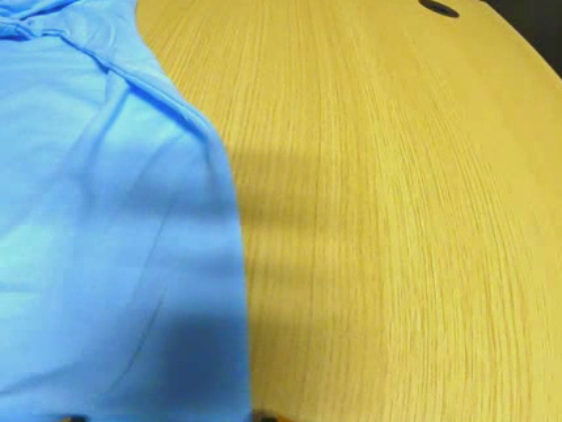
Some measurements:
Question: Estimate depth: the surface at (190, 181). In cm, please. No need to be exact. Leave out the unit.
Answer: 21

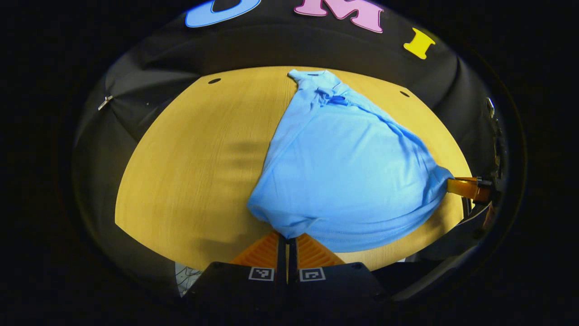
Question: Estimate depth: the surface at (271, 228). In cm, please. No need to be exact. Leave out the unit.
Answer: 16

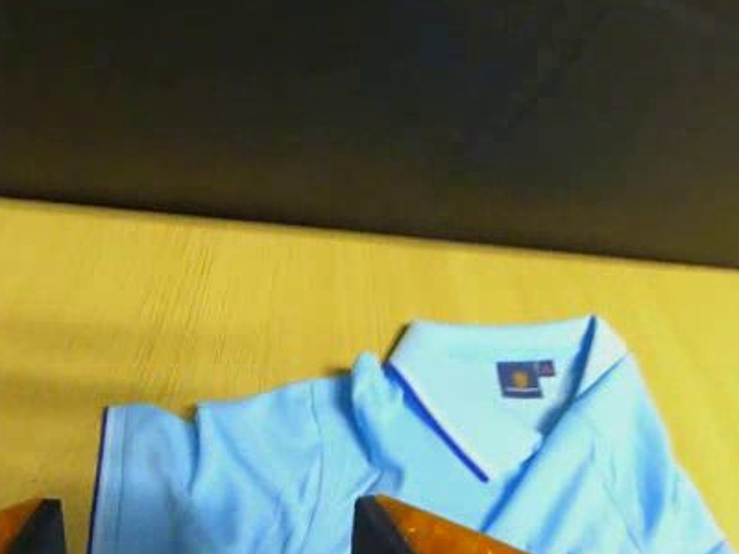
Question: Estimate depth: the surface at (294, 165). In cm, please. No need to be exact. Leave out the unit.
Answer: 37

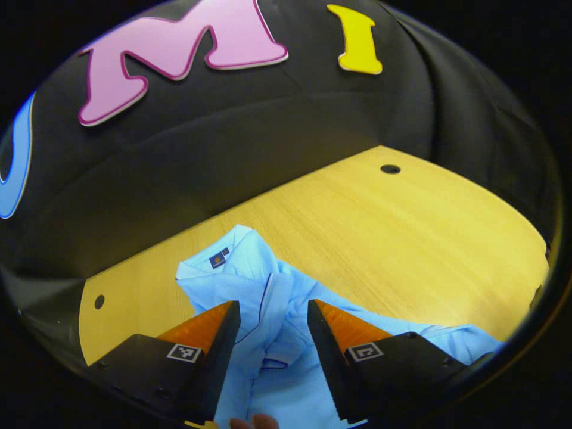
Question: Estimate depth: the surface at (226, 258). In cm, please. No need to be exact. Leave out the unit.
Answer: 32

